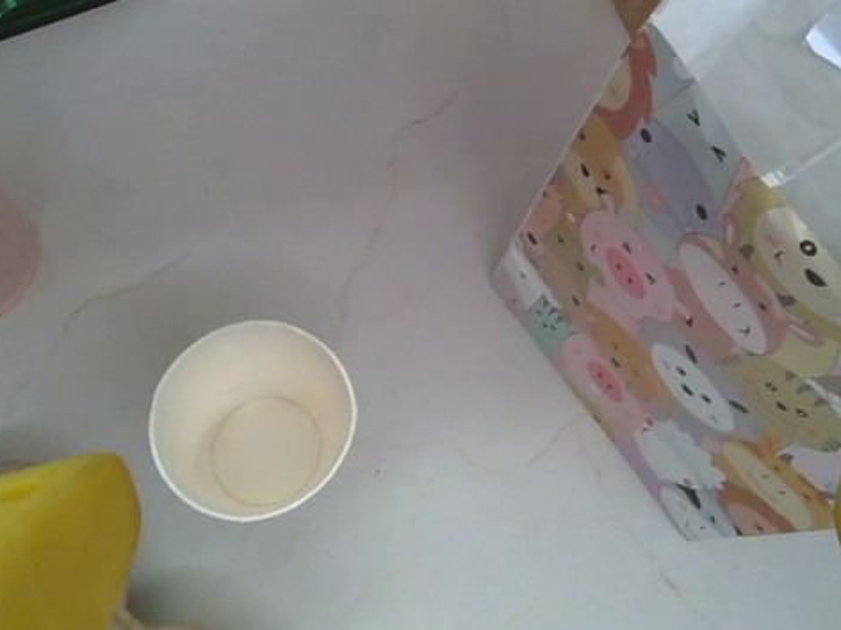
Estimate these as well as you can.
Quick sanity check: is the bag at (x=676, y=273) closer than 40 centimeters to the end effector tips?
Yes

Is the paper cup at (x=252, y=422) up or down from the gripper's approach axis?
Down

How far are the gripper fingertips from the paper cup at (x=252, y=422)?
34.7 centimeters

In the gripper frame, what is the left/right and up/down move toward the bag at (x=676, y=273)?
Right by 8.1 centimeters / down by 7.1 centimeters

